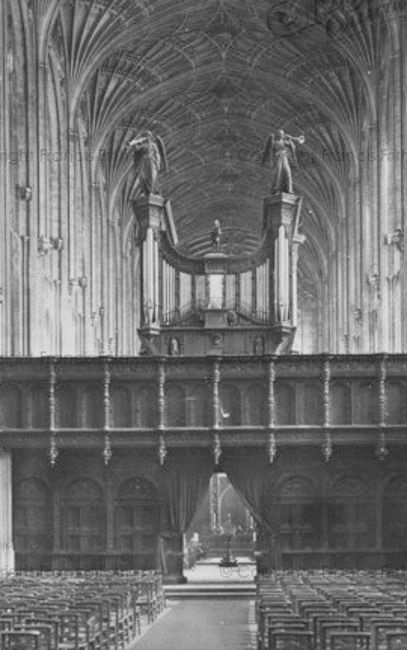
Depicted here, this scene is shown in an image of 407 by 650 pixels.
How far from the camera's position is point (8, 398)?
39687mm

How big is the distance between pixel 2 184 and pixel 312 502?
13691mm

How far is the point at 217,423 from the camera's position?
3970 cm

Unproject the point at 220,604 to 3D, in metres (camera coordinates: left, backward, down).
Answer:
(-0.47, -36.02, 7.48)

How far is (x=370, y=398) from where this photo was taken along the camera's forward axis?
39.7 metres

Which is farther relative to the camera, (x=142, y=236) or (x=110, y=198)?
(x=110, y=198)

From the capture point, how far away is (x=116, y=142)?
75098 mm

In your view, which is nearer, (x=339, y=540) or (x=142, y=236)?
(x=339, y=540)

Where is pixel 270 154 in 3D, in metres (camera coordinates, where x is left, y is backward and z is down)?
(-3.01, -60.70, -7.63)

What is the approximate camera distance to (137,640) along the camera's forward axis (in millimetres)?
24515

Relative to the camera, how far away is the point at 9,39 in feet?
157

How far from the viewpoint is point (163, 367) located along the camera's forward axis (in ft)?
131

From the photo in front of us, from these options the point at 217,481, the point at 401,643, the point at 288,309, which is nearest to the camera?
the point at 401,643

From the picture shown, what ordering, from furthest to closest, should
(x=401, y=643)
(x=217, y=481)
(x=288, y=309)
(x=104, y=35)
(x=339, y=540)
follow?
(x=217, y=481) → (x=104, y=35) → (x=288, y=309) → (x=339, y=540) → (x=401, y=643)

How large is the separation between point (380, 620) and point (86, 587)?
1290 centimetres

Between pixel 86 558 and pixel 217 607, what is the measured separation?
24.1ft

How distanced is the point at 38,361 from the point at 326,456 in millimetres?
8934

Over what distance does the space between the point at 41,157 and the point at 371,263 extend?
17905mm

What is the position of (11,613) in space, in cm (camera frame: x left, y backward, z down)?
(269, -1874, 403)

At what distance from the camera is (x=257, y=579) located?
1318 inches

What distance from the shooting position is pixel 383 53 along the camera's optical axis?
53.9 metres

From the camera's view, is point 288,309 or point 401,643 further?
point 288,309

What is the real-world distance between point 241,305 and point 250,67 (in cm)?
2022
